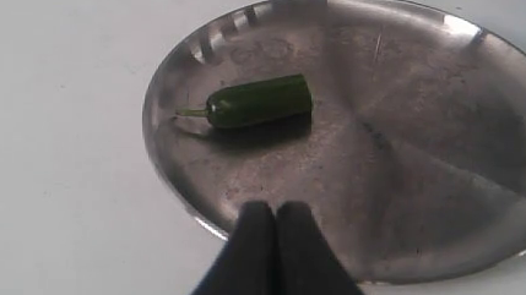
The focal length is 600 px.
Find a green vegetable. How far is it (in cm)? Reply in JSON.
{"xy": [264, 100], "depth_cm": 35.8}
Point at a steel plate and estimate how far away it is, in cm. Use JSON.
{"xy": [438, 158], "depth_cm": 34.6}
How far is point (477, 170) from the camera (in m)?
0.338
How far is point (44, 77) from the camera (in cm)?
41.2
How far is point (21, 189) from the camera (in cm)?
32.9
